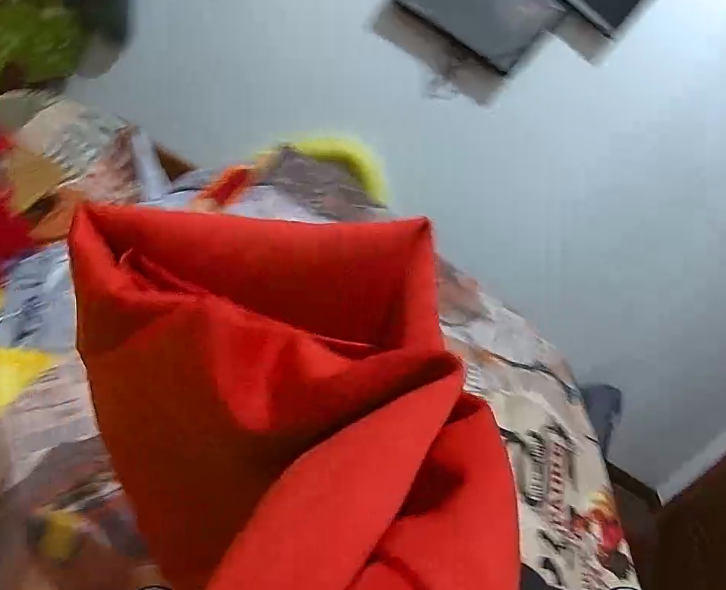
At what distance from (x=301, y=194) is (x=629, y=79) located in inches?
46.62

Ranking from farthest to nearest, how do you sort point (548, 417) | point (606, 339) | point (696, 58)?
point (606, 339) → point (696, 58) → point (548, 417)

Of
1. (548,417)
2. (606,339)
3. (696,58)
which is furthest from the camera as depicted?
(606,339)

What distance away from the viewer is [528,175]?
1333mm

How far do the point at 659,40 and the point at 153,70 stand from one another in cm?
157.9

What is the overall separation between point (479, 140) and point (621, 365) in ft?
3.358

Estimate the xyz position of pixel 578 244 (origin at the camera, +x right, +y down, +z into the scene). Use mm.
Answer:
(702, -182, 1412)

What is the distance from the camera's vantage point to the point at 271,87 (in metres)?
1.291

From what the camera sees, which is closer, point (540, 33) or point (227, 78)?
point (540, 33)

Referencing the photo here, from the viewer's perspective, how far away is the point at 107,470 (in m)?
0.303

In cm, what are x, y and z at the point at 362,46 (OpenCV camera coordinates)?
(-1.2, -72.2, 121.4)

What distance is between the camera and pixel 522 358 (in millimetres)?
726

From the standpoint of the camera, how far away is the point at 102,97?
1317 millimetres

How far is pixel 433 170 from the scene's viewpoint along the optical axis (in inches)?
53.76

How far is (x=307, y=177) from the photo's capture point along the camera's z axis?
0.597 meters

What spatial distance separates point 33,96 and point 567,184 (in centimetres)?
144.6

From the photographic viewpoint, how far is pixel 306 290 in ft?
0.307

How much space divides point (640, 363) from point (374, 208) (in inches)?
57.25

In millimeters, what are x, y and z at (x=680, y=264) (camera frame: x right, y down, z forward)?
(1126, -143, 1388)

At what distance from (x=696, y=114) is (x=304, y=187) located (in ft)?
4.475

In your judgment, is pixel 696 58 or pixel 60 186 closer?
pixel 60 186

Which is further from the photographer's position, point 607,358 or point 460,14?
point 607,358

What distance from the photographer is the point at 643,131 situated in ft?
3.978
